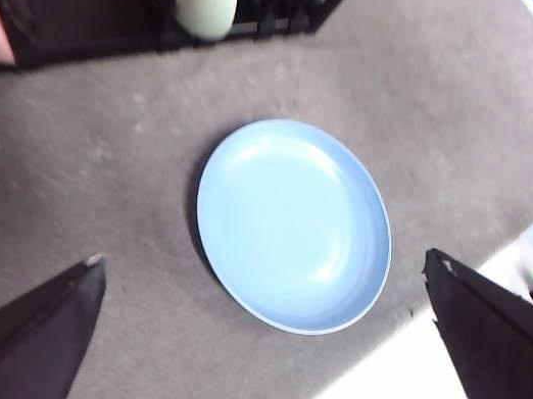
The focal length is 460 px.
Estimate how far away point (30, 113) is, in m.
0.379
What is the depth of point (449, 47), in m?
0.696
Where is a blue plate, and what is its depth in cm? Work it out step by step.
Pixel: (294, 220)
Endpoints: (222, 139), (364, 315)
Apparent size = sqrt((364 - 222)^2 + (315 - 139)^2) = 226 px
Physical size: about 20.4 cm
Distance = focal length * physical size / apparent size = 460 * 20.4 / 226 = 41.5 cm
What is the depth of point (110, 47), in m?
0.420
